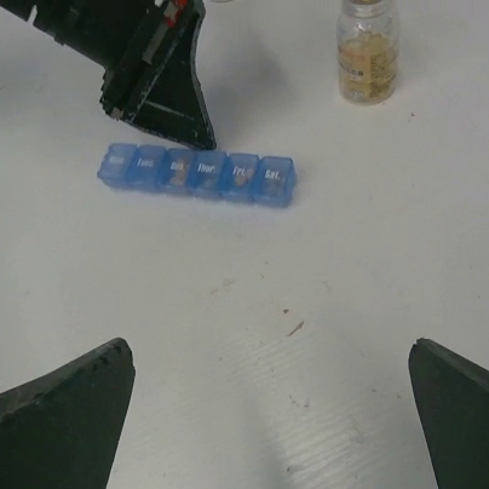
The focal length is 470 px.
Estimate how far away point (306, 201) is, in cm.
39.0
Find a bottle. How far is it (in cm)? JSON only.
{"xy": [367, 27], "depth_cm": 35.7}
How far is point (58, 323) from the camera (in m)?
0.38
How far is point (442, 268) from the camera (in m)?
0.35
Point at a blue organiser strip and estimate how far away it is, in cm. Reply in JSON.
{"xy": [243, 178], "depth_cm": 38.6}
